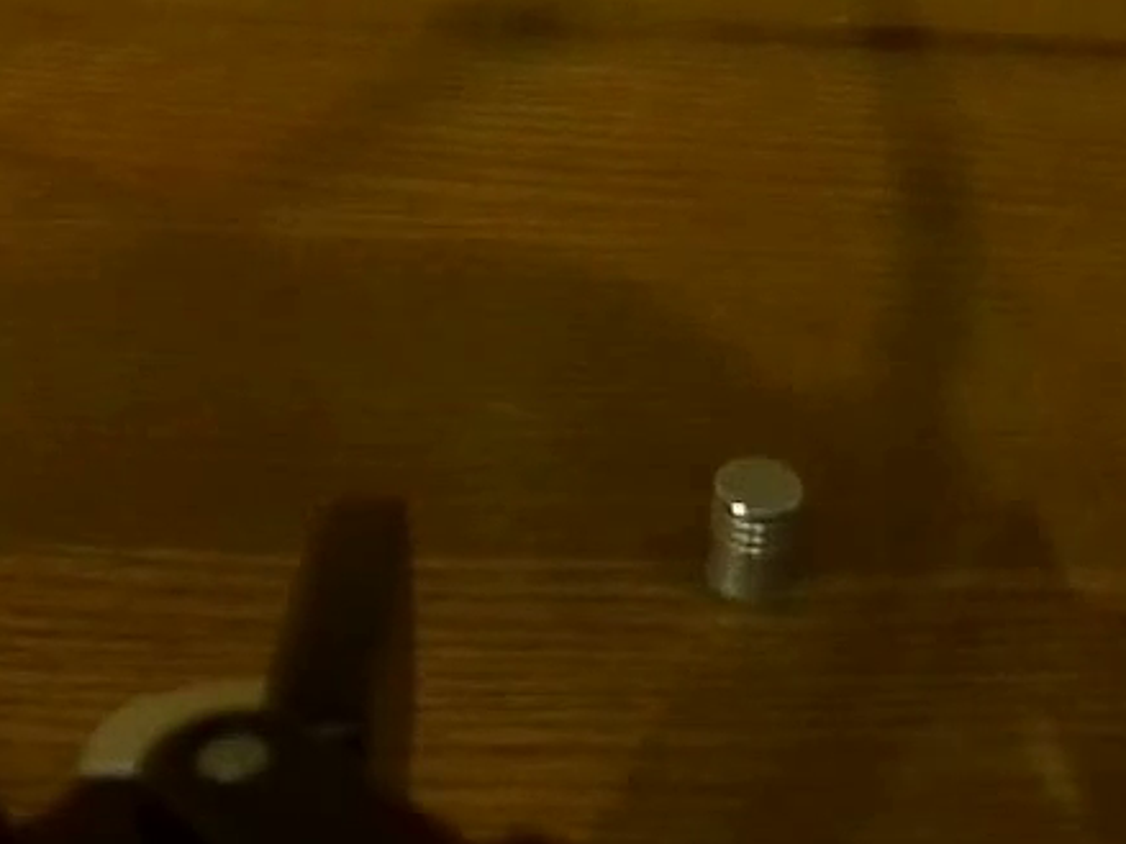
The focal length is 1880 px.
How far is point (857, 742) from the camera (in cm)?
23.7
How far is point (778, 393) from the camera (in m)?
0.296
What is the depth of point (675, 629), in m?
0.251
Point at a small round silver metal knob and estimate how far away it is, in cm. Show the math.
Position in the image: (755, 537)
Endpoints: (750, 598), (761, 457)
Apparent span = √((761 − 750)² + (598 − 457)²) = 141 px
Actual span ≈ 1.9 cm
Depth = focal length × actual span ÷ apparent span = 1880 × 1.9 ÷ 141 = 25.3 cm
